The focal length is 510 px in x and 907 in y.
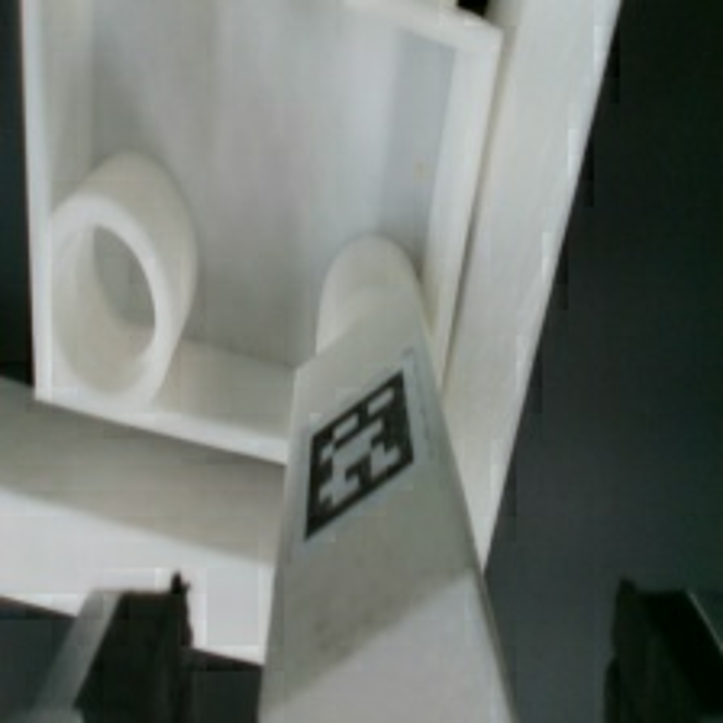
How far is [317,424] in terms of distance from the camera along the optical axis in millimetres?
108

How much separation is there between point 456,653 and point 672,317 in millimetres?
133

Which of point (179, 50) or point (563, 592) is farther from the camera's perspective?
point (563, 592)

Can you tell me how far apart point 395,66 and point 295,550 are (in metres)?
0.085

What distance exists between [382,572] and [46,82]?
0.101 metres

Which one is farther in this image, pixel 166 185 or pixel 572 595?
pixel 572 595

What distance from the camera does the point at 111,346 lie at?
0.466ft

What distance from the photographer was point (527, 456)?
6.93 inches

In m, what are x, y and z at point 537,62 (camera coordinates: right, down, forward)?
(0.038, -0.037, 0.115)

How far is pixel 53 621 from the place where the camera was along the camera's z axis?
0.182 meters

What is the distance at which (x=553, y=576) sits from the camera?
0.622 feet

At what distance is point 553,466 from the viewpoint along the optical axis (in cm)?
17.8

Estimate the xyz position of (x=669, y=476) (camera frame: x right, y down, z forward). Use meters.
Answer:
(0.107, 0.024, 0.182)

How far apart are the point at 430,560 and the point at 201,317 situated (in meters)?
0.105

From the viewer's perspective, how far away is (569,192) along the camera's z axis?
4.80 inches

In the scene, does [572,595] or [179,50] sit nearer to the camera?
[179,50]

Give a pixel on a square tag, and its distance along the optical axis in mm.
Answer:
[363,453], 94 mm

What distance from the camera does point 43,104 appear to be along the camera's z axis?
116 millimetres
